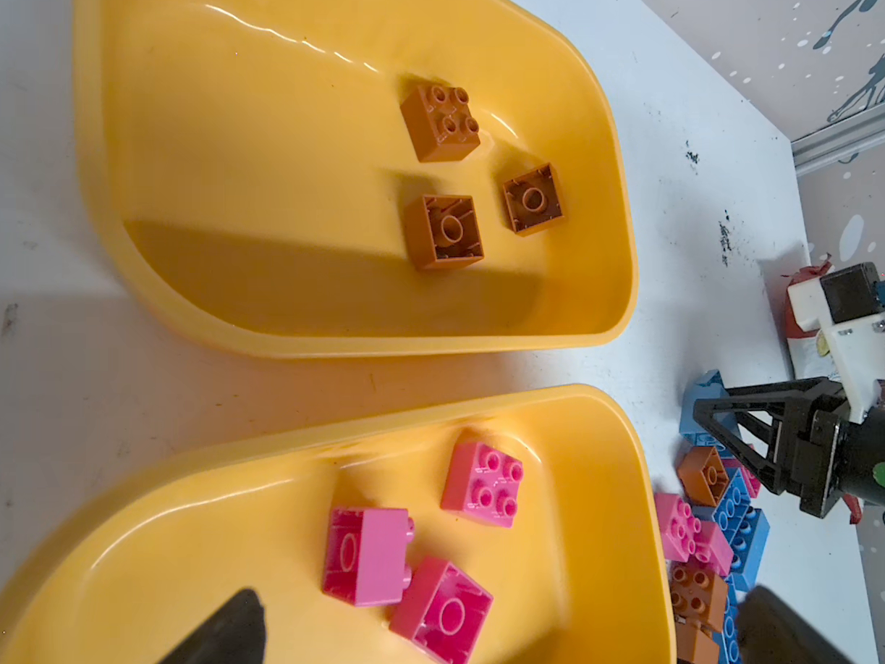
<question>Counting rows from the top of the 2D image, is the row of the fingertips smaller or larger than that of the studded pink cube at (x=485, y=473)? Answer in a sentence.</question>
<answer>The row number is larger for the fingertips.</answer>
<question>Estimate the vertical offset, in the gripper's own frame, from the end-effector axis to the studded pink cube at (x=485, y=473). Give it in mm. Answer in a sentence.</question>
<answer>The up/down offset of the studded pink cube at (x=485, y=473) from the tool axis, in the end effector's frame, is 76 millimetres down.</answer>
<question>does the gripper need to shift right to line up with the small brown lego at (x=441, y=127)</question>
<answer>Nope</answer>
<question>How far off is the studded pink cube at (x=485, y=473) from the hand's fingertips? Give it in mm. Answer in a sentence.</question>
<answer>The fingertips are 143 millimetres from the studded pink cube at (x=485, y=473).</answer>
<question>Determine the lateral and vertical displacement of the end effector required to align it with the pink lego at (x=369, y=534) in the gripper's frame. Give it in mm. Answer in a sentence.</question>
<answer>In the end effector's frame, pointing the fingers straight at the pink lego at (x=369, y=534) calls for a shift of 48 millimetres left and 57 millimetres down.</answer>
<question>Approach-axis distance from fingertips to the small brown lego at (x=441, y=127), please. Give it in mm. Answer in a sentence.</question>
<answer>It's 210 millimetres.</answer>
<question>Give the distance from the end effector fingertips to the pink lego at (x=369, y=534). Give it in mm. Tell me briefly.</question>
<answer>Looks like 101 millimetres.</answer>
